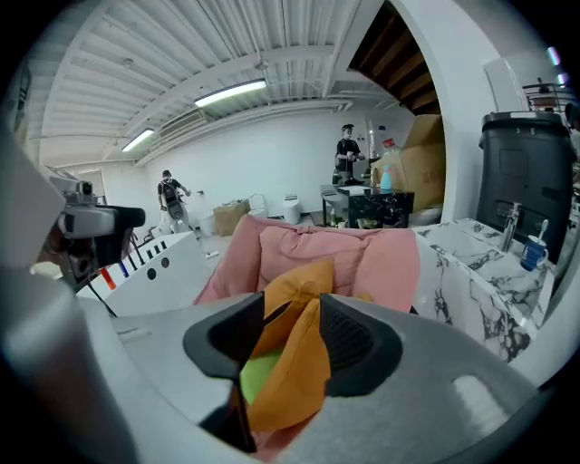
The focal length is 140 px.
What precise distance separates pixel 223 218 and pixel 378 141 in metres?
4.086

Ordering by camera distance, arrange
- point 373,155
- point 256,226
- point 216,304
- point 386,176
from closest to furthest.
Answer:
1. point 216,304
2. point 256,226
3. point 386,176
4. point 373,155

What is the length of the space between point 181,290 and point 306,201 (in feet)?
9.765

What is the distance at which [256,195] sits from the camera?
3.172 m

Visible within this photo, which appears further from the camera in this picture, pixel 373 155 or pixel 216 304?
pixel 373 155

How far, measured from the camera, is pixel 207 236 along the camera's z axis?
3.132m

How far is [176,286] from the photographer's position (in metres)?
1.189

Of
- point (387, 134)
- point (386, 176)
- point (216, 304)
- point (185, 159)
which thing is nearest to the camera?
point (216, 304)

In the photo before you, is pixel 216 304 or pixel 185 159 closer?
pixel 216 304

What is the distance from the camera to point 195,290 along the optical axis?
4.786 feet

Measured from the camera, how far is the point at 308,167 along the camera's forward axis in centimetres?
303.1

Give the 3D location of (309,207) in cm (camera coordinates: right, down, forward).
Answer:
(49.2, -49.0, 335.7)

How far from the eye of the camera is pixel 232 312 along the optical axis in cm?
7.1

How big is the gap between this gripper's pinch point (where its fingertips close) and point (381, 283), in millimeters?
245

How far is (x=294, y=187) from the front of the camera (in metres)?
3.205

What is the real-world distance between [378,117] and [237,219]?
4.168 meters

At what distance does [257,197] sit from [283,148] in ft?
4.238

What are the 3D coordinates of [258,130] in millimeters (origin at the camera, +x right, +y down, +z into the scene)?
(-721, -2254, 2764)

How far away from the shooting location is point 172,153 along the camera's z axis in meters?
2.875

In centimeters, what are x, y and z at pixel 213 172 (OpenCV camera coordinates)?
(-194.8, -138.3, 310.4)

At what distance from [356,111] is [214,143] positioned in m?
3.569

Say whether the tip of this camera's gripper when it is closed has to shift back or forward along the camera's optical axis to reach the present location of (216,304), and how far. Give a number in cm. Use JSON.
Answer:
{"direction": "back", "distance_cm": 3.1}

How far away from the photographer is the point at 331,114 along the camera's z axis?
2.589m

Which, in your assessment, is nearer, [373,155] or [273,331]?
[273,331]

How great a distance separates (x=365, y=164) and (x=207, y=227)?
3.446 m

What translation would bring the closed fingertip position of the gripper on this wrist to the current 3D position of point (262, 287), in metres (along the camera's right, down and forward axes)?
(-0.099, 0.183, 0.391)

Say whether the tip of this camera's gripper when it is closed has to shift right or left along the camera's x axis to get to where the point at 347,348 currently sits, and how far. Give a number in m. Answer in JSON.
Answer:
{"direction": "right", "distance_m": 0.045}
